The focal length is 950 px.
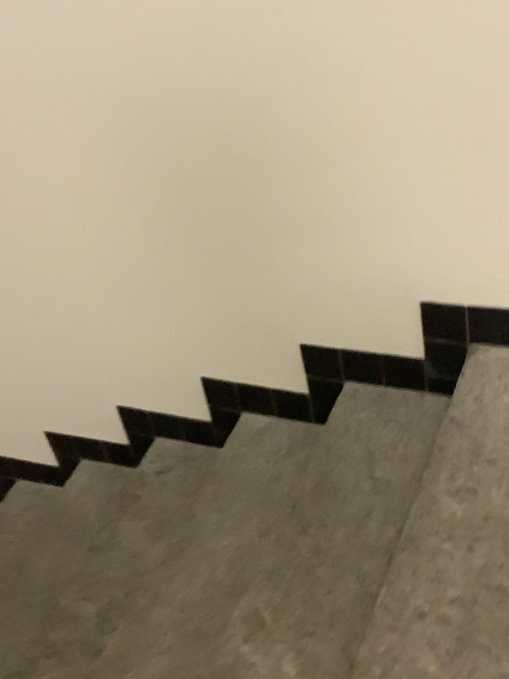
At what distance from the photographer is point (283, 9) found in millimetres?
1678

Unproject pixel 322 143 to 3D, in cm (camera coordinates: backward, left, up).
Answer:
(-183, -13, 38)

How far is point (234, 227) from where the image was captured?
6.75 ft

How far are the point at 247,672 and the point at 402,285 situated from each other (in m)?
0.83

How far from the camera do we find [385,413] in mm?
2032

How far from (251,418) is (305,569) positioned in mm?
628

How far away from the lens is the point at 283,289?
6.94ft

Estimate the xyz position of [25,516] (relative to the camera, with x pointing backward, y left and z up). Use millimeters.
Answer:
(-2908, 697, -538)

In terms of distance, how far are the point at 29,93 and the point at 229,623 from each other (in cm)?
117

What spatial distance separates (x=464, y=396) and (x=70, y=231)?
1.01 metres

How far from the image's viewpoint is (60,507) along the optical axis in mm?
2803

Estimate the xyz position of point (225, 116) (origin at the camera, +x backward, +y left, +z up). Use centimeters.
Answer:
(-188, 6, 44)

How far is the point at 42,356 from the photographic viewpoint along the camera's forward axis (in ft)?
8.59

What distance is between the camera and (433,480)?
1699mm

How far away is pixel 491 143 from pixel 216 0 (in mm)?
559

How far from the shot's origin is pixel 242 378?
2.35 m

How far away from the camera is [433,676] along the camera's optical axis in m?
1.41
